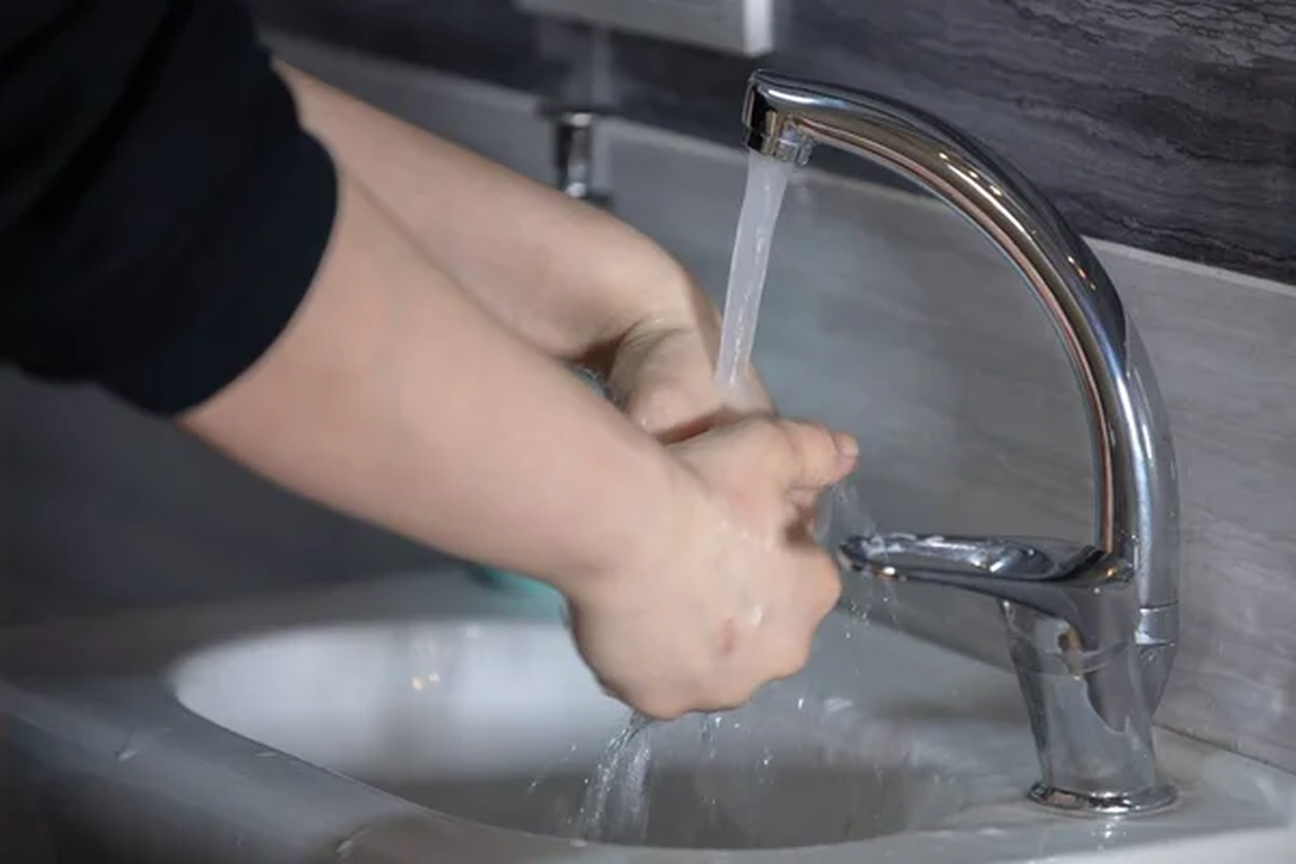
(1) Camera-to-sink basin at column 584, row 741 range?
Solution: Somewhere near 1241 millimeters.
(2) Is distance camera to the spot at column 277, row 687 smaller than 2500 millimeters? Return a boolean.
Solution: true
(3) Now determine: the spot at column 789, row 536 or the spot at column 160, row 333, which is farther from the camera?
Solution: That's the spot at column 789, row 536.
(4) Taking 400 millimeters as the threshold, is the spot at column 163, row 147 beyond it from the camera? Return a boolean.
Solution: true
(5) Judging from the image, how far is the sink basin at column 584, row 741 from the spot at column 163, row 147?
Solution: The distance is about 466 millimeters.
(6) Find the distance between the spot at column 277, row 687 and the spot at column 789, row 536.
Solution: That's roughly 281 millimeters.
